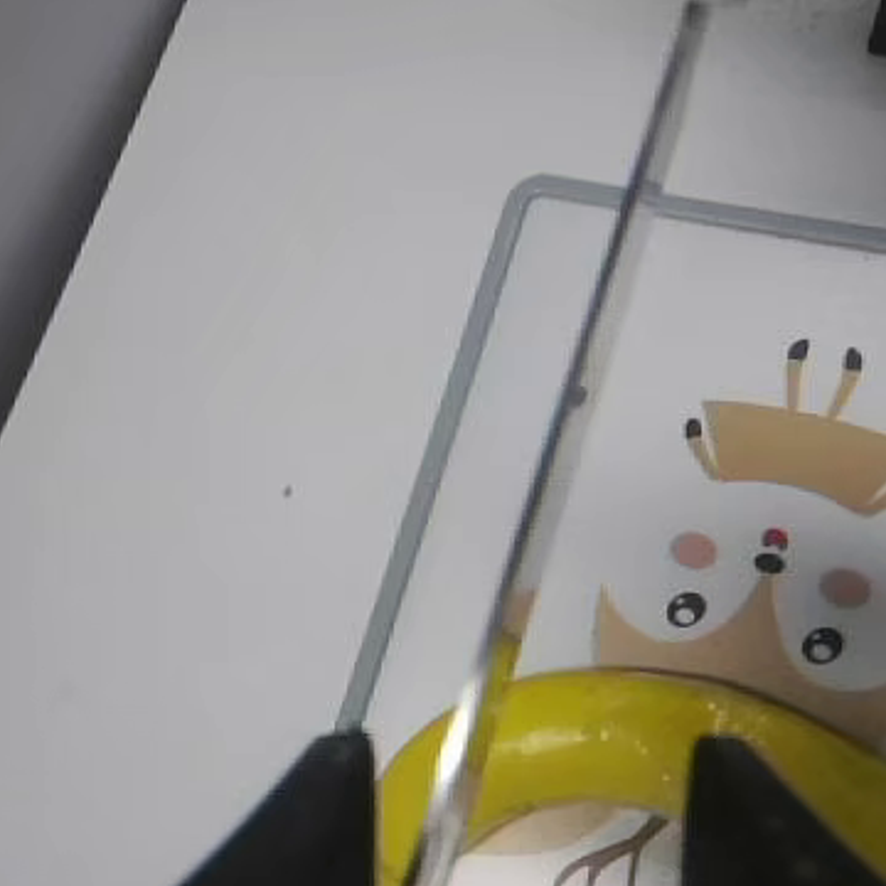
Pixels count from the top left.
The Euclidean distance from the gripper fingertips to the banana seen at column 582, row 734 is 7 in.
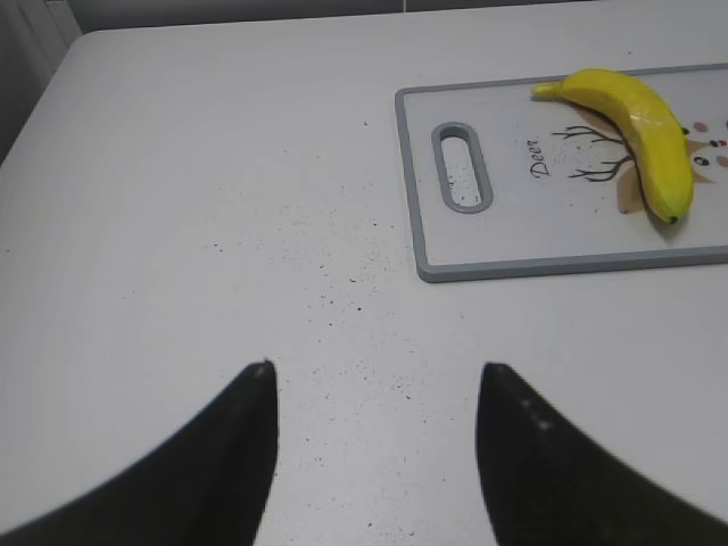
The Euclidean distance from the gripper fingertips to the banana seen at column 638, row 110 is 16 in.
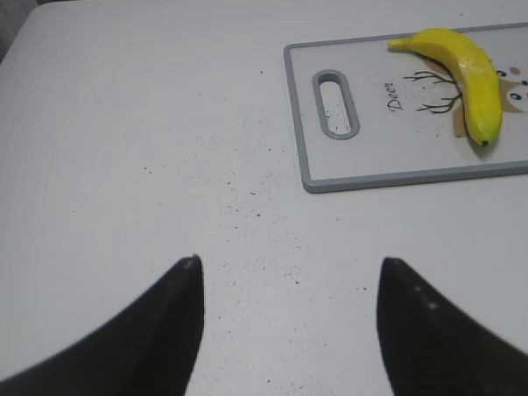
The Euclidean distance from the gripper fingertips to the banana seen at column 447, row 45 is 17 in.
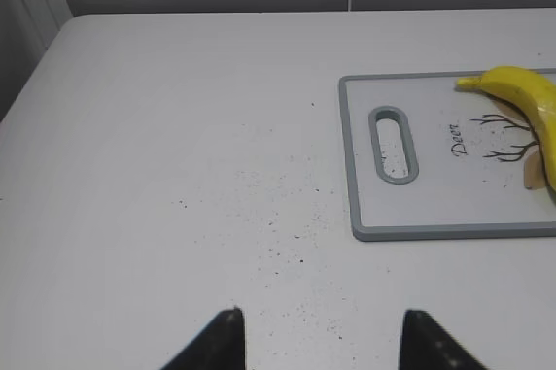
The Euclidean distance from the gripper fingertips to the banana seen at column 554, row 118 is 16 in.
